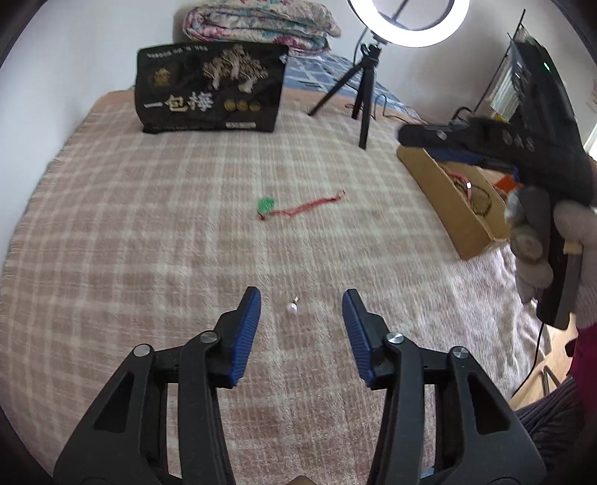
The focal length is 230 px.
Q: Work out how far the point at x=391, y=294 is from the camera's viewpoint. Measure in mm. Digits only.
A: 224
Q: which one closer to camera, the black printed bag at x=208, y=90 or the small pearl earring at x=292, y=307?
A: small pearl earring
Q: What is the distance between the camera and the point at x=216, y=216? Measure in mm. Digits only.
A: 232
